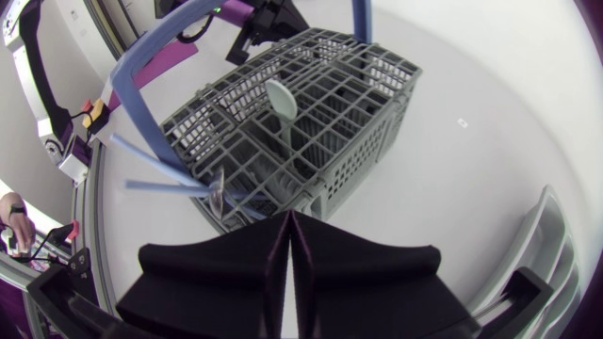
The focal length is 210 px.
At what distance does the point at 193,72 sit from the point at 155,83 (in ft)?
0.44

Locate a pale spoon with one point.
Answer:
[281, 99]

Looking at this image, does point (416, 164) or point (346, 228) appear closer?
point (346, 228)

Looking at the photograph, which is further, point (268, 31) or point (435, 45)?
point (435, 45)

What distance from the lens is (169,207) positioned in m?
0.26

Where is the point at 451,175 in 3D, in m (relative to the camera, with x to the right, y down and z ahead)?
(0.209, 0.022, 0.226)

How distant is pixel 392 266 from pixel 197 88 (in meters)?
0.47

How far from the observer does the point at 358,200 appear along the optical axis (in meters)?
0.23

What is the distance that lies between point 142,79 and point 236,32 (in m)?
0.32

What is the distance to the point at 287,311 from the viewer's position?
0.18 meters

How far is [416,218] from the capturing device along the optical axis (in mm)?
208

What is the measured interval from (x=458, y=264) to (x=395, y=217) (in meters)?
0.10

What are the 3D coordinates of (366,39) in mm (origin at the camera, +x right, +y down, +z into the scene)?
(79, -129, 196)

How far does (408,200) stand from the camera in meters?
0.22

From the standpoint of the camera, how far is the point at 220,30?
0.59 m

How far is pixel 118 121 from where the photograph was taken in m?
0.42

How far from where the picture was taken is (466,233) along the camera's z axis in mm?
183

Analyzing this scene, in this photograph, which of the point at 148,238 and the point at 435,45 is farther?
the point at 435,45
